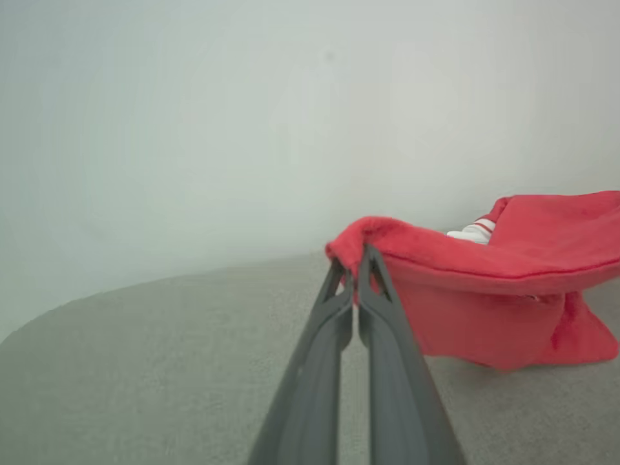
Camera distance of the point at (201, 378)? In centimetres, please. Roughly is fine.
27 cm.
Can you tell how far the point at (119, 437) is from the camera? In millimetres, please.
238 mm.
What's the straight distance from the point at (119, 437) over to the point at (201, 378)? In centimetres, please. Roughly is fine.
6 cm.
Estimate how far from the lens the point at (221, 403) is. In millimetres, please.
248 mm.
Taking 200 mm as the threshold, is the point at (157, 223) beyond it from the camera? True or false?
True.
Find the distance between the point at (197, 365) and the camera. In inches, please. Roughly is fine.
11 in.
